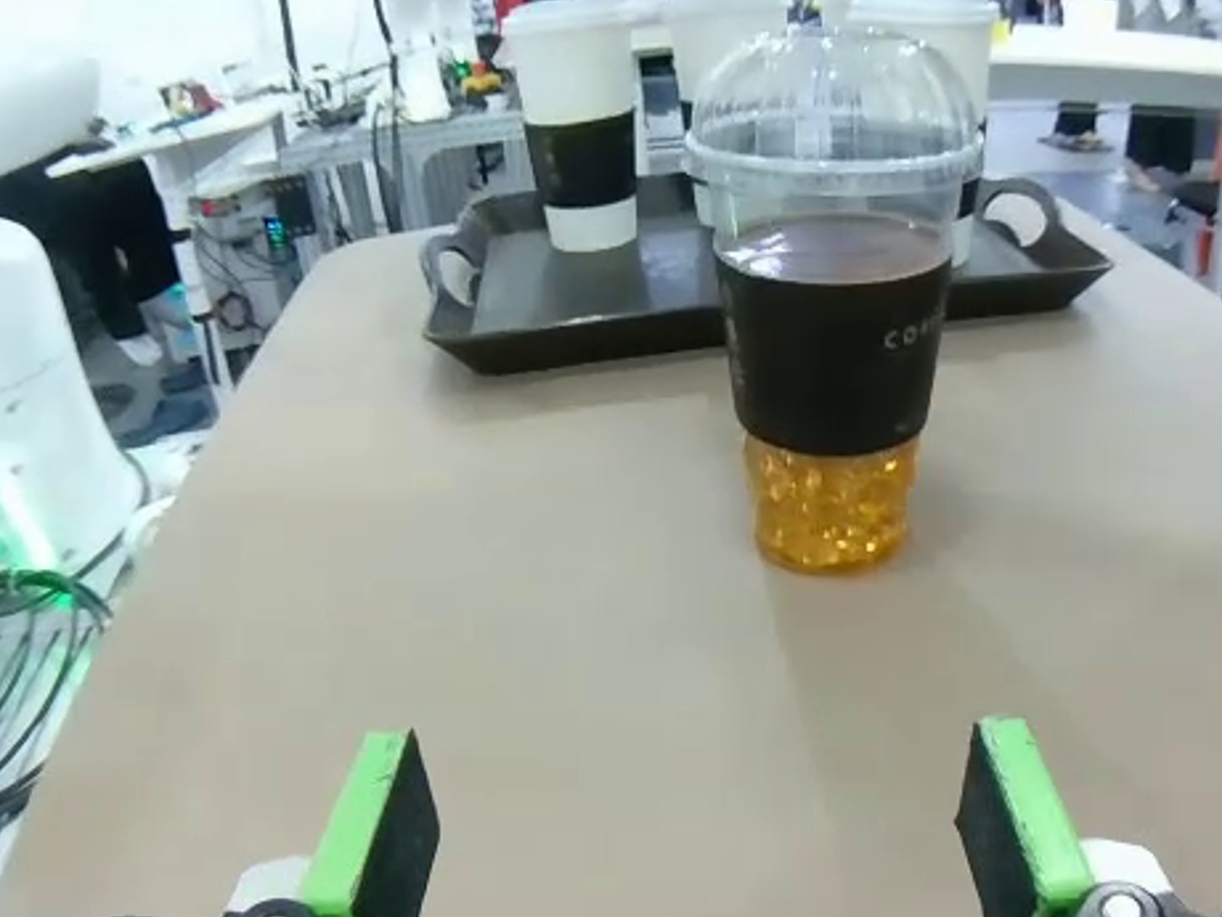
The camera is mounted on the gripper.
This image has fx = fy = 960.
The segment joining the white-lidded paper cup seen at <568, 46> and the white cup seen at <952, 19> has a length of 241 mm.
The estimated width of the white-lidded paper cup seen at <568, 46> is 73 mm.
